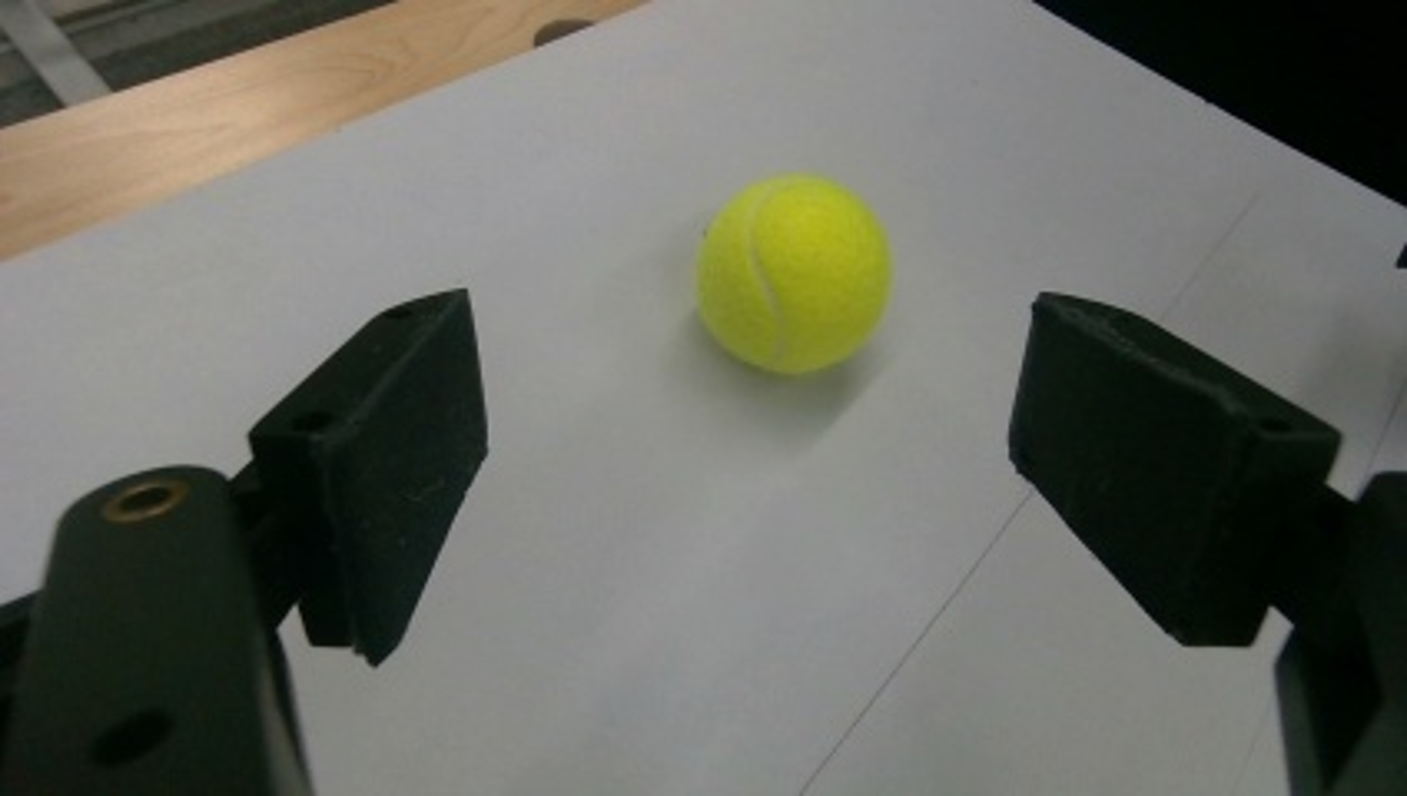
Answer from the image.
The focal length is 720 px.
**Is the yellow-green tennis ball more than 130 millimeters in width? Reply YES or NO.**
NO.

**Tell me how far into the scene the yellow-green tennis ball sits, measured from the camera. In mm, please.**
217

